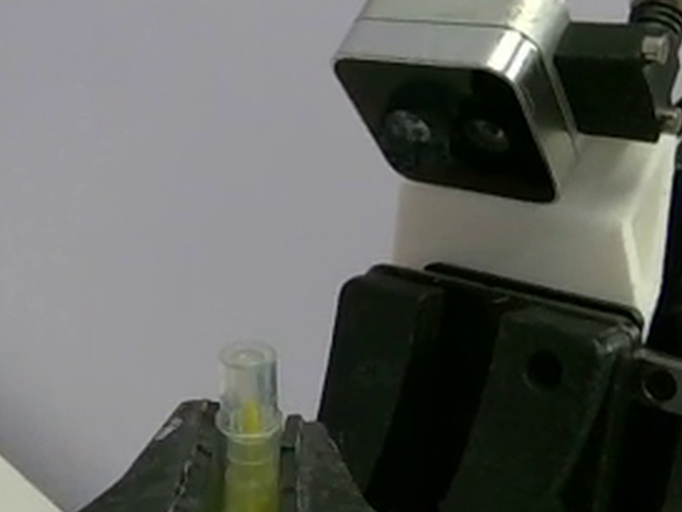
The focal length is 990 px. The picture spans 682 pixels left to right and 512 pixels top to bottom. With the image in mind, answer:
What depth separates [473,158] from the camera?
0.630ft

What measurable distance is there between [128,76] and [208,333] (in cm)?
22.2

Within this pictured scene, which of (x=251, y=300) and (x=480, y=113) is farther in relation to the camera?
(x=251, y=300)

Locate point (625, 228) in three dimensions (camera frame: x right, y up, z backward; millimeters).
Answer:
(53, 5, -186)

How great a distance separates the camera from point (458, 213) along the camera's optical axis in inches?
7.94

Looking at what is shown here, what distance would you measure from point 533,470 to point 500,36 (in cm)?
7.4

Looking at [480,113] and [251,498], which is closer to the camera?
[251,498]

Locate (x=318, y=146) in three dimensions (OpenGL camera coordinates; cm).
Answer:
(-1.8, 8.3, -76.3)

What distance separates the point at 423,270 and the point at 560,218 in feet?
0.094

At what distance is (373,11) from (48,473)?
0.756 meters

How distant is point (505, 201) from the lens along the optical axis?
0.643 ft

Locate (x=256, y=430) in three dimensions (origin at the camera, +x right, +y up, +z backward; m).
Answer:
(-0.012, -0.025, -0.139)

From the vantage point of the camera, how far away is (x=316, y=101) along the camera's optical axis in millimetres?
762

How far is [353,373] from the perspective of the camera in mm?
196

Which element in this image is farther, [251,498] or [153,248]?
[153,248]

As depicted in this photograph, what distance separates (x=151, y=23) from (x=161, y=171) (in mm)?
119

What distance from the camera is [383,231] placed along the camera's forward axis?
750mm

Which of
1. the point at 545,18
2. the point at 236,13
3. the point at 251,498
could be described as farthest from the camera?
the point at 236,13

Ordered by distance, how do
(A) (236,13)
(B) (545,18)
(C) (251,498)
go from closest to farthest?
1. (C) (251,498)
2. (B) (545,18)
3. (A) (236,13)

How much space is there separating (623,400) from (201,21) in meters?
0.671

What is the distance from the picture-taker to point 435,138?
0.193 meters

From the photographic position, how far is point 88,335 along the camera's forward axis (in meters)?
0.836

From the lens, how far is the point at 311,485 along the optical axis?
110mm
